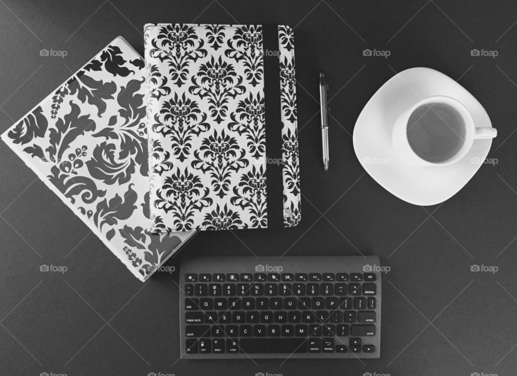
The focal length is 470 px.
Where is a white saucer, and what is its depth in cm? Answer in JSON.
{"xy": [382, 146], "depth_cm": 61.7}
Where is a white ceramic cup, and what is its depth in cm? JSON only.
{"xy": [467, 139], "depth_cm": 55.1}
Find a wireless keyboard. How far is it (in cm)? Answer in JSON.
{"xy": [279, 307], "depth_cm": 62.0}
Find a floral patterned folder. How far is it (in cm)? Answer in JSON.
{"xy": [221, 127], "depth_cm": 58.4}
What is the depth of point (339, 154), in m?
0.642
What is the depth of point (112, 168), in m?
0.608
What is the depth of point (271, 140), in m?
0.589
